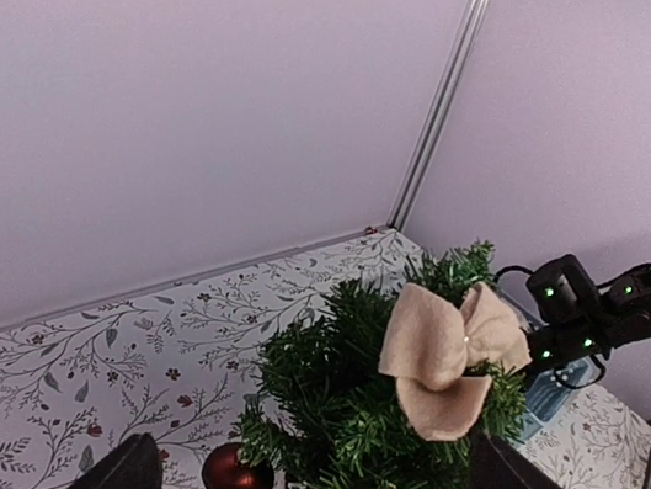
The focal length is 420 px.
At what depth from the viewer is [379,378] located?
227mm

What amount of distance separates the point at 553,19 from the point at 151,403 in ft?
2.922

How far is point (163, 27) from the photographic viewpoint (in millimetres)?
388

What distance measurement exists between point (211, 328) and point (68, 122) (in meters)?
0.307

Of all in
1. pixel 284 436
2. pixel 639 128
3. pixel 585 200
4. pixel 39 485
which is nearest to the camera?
pixel 284 436

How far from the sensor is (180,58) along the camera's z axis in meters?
0.424

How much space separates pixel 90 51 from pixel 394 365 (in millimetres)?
402

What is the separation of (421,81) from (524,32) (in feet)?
0.775

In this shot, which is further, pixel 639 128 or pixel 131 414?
pixel 639 128

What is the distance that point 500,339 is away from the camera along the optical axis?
0.193 metres

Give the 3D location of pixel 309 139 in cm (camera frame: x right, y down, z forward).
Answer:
(-2.5, -16.5, 64.8)

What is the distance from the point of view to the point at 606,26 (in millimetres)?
572

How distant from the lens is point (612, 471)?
0.469 meters

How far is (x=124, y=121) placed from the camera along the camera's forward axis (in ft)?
1.375

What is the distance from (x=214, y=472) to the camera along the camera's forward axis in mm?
233

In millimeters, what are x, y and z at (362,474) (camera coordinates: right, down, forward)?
(20, 121, 199)

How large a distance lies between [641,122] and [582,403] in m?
0.495

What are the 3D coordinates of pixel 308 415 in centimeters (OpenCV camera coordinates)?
(-0.9, 9.7, 22.5)

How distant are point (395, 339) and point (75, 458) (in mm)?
344

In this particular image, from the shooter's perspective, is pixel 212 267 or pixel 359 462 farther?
pixel 212 267

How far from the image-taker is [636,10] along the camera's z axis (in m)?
0.522

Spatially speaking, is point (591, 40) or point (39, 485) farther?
point (591, 40)

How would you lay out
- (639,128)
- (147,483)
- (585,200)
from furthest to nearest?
(585,200)
(639,128)
(147,483)
